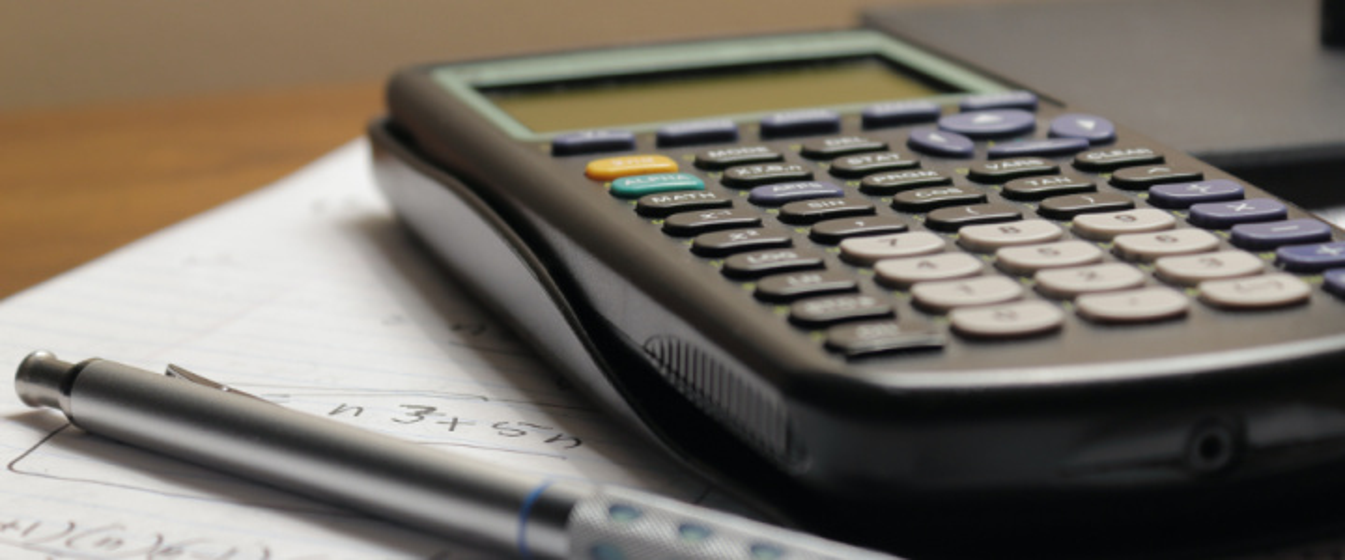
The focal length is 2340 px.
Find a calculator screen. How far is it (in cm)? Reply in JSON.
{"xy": [710, 94], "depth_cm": 29.3}
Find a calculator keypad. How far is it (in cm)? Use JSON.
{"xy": [968, 223], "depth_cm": 22.6}
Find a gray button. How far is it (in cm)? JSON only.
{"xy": [1132, 305], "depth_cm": 20.2}
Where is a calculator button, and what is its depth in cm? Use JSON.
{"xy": [880, 338], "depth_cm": 19.6}
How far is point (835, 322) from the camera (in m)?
0.200
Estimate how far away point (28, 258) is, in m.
0.310
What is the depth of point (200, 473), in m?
0.223
